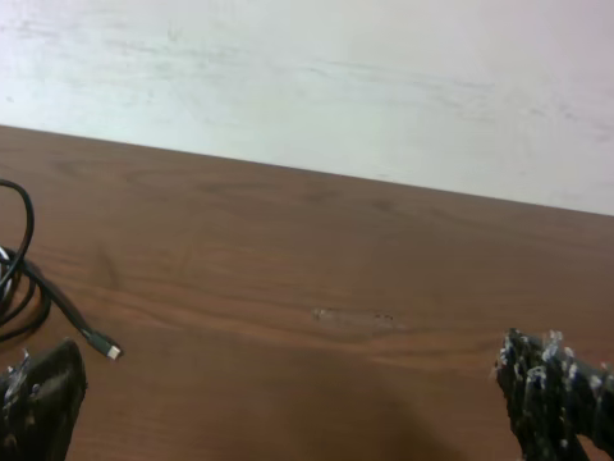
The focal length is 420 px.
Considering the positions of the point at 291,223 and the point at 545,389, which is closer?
the point at 545,389

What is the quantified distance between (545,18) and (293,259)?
16.63 inches

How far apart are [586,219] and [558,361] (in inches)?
24.91

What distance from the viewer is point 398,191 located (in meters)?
0.600

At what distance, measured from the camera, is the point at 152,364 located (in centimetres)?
29.0

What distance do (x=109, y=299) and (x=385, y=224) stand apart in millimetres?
318

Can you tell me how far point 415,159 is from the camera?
60.4 cm

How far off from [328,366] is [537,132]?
0.463 meters

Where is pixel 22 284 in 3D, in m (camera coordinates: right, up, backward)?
(-0.237, -0.045, -0.333)

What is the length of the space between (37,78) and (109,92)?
4.13 inches

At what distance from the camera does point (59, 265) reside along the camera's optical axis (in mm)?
361

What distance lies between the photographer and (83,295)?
1.103ft

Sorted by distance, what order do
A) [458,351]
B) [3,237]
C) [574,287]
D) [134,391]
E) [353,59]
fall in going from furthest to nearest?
[353,59] → [574,287] → [3,237] → [458,351] → [134,391]

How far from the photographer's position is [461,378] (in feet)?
1.054

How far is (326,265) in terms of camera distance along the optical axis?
0.422m

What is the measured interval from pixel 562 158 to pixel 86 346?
62.6 centimetres

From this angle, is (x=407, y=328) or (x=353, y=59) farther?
(x=353, y=59)

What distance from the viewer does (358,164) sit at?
611mm

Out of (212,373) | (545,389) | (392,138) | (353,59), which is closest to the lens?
(545,389)

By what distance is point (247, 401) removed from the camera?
0.277 m

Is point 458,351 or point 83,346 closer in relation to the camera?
point 83,346

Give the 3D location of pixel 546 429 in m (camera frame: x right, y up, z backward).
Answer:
(0.048, -0.040, -0.085)

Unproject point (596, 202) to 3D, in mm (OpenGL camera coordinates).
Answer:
(424, 40, -624)
